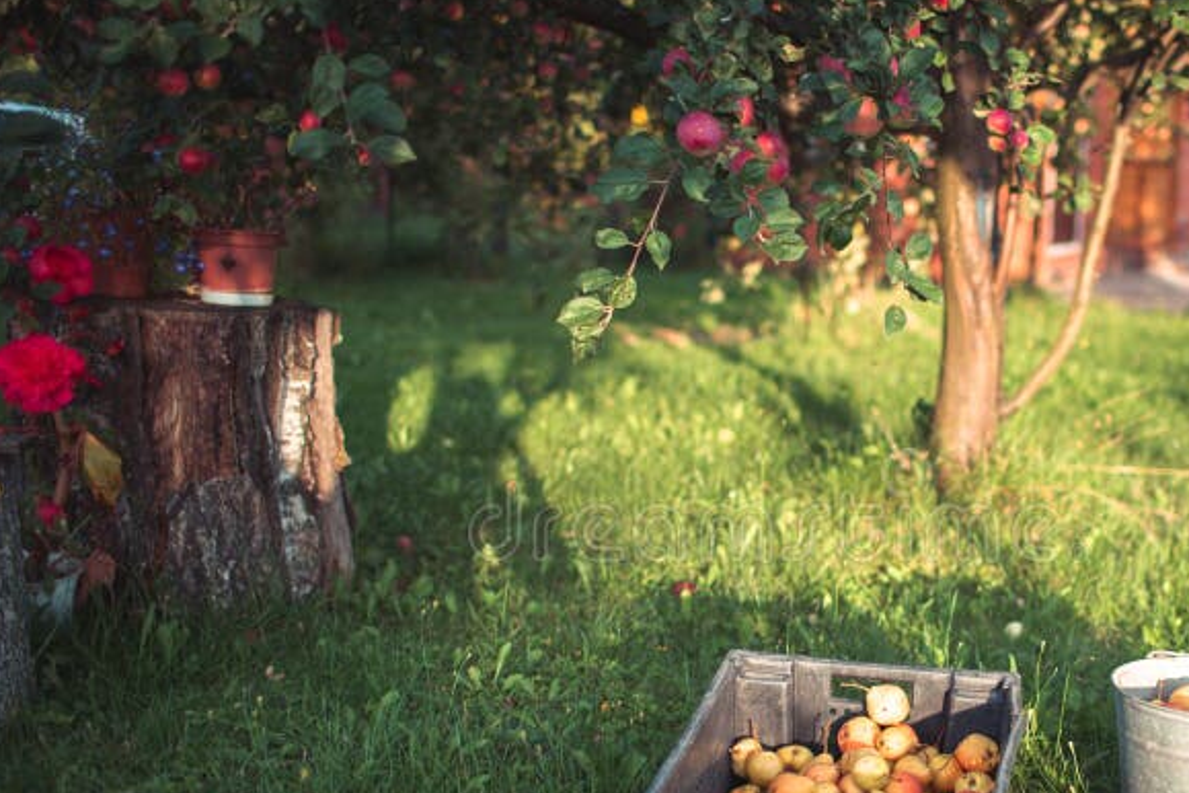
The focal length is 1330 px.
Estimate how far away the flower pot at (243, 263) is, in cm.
379.9
